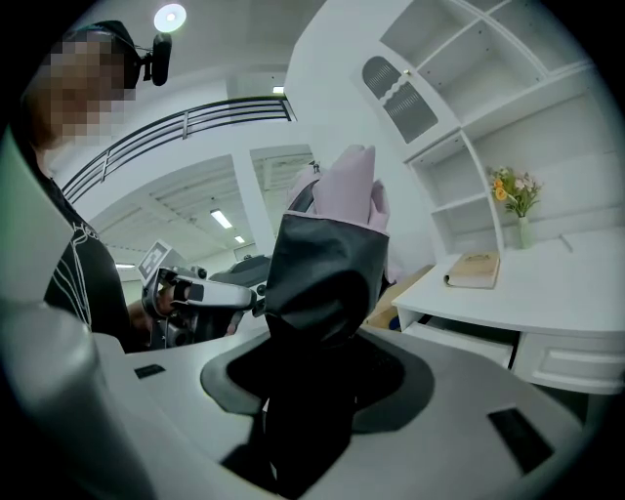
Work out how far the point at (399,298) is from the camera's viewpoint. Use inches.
about 18.6 in
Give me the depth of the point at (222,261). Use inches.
about 186.6 in
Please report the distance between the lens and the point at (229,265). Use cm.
about 481.5 cm
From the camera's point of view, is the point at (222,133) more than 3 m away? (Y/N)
N
